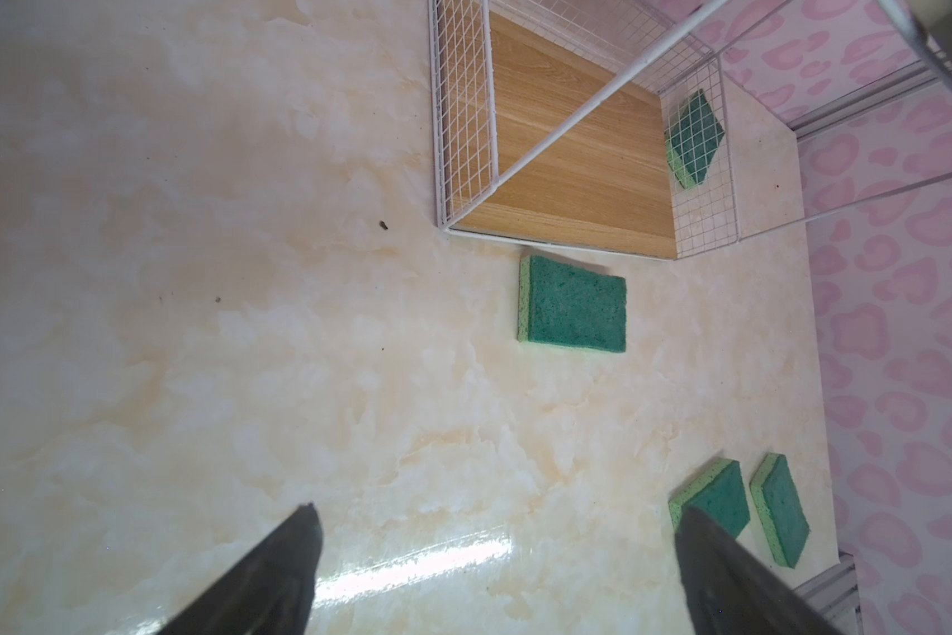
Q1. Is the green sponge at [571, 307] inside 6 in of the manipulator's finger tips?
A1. no

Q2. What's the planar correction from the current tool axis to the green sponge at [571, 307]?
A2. 2.5 in to the right; 2.2 in down

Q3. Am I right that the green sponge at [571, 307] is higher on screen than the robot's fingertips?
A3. yes

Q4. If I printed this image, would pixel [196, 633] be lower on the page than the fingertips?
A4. yes

